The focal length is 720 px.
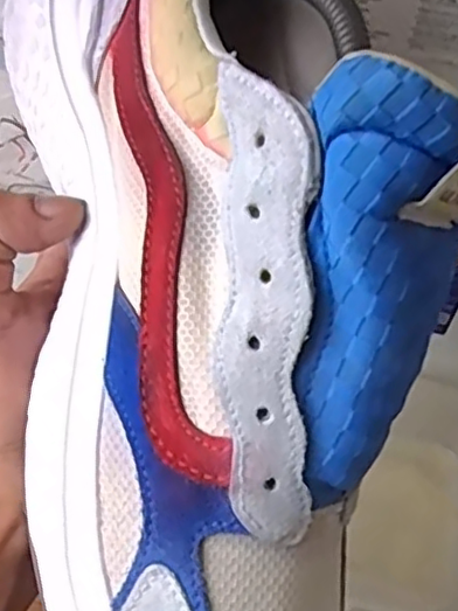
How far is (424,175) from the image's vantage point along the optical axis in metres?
0.17

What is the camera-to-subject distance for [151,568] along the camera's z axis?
7.37 inches

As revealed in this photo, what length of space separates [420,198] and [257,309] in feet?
0.15

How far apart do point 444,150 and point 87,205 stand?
0.370ft

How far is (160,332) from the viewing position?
192 mm

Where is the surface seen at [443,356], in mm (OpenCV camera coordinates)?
(138, 35, 493)

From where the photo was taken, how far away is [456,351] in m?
0.49

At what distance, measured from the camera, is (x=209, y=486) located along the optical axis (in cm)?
18.4

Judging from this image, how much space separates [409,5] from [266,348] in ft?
0.74

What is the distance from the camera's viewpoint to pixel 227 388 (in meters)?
0.18

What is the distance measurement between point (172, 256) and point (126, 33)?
7.8 cm

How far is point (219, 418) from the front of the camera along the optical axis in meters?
0.18

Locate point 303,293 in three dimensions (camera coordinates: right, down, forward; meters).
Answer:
(0.017, -0.002, 0.176)

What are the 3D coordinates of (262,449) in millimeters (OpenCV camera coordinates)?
(8, 36, 182)

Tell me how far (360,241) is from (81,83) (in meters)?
0.12

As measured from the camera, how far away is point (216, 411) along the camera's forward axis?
184 millimetres

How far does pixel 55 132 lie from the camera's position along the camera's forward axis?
242mm
